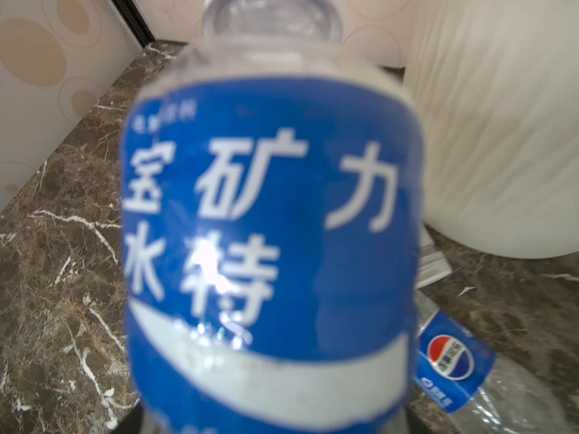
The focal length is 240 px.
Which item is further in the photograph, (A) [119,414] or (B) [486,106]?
(A) [119,414]

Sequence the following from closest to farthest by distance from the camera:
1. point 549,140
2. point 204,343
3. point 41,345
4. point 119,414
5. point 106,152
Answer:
1. point 204,343
2. point 549,140
3. point 119,414
4. point 41,345
5. point 106,152

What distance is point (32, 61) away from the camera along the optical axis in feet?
1.401

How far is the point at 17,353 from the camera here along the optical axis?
29.3 cm

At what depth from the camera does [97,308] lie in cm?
30.1

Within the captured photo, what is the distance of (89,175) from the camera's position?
0.405 metres

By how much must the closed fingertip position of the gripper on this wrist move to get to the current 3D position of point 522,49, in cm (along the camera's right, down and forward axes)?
(11.4, -12.1, 2.3)

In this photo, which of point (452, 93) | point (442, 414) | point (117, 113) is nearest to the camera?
point (452, 93)

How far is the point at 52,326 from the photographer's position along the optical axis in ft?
0.987

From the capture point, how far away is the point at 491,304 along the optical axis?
0.243m

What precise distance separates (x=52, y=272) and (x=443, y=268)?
498 mm

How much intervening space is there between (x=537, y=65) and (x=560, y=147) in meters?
0.045

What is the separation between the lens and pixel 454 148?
18.4 cm

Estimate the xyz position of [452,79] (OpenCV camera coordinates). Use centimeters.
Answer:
(10.0, -8.0, 15.7)

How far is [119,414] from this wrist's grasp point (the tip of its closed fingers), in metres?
0.276

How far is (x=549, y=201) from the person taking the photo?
16.7 cm

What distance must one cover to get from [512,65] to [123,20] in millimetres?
742

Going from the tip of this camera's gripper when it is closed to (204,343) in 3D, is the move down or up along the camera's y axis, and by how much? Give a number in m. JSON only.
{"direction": "up", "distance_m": 0.019}

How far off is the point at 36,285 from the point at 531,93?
0.552m

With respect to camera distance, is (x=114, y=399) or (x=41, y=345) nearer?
(x=114, y=399)

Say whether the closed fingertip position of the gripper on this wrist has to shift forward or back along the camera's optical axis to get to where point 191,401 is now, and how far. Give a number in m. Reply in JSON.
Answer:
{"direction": "back", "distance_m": 0.029}

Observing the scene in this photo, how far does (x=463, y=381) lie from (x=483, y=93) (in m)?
0.173

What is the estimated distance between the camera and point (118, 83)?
50.7 centimetres

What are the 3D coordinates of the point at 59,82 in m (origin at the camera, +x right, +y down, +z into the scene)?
(-0.483, -0.266, 0.472)

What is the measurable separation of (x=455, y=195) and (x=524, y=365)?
14.8 cm

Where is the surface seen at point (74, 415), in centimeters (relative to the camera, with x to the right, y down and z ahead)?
(-23.9, 20.7, 25.4)

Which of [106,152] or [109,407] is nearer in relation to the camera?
[109,407]
